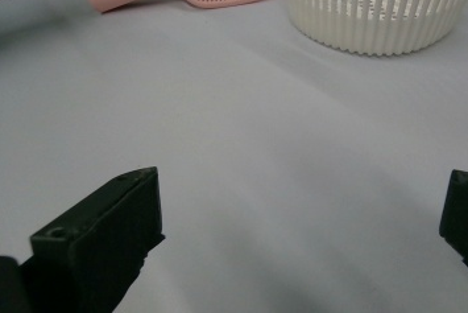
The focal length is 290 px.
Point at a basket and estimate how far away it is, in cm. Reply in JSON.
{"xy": [371, 25], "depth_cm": 20.5}
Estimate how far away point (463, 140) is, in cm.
16.8
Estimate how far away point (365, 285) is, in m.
0.128
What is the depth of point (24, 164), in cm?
20.4
